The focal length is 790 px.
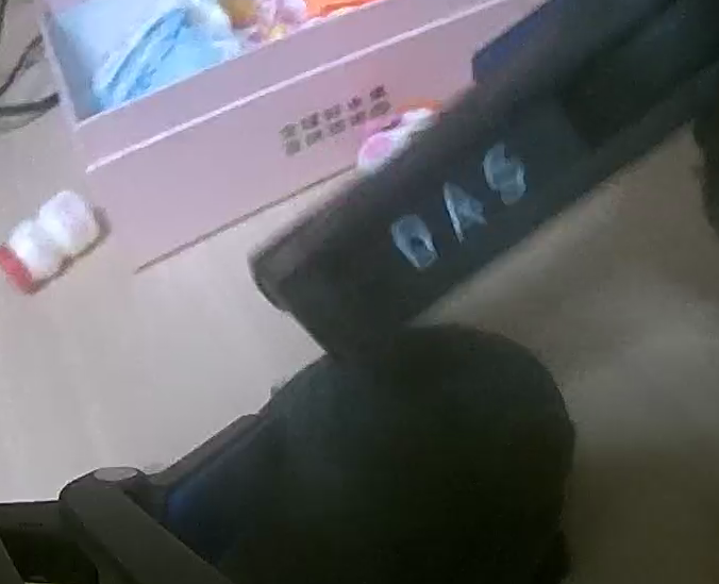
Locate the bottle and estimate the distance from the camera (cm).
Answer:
(49, 238), 30.2 cm

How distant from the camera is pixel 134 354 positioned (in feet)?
0.883

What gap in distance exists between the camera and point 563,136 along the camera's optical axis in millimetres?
98

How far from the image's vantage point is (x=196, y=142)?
10.99 inches

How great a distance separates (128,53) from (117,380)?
144mm

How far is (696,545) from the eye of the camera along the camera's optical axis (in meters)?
0.176

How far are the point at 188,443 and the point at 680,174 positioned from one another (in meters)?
0.197

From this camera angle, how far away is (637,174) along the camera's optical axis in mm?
283

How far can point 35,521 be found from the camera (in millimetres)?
93

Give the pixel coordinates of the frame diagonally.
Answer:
(618, 132)

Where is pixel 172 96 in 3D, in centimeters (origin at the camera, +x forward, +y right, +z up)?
(26.7, -6.6, 6.6)

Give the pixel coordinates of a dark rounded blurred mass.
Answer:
[427, 472]

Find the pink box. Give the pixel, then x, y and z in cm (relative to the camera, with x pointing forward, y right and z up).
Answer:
(214, 174), at (29.1, -5.4, 4.2)

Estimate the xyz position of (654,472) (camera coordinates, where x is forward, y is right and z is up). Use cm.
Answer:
(19.4, 7.5, -4.8)

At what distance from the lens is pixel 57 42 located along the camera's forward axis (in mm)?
361

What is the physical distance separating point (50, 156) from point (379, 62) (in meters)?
0.191

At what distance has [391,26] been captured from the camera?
11.49 inches

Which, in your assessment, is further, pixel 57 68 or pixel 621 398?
pixel 57 68

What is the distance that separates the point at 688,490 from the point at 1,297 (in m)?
0.266

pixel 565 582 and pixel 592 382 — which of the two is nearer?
pixel 565 582
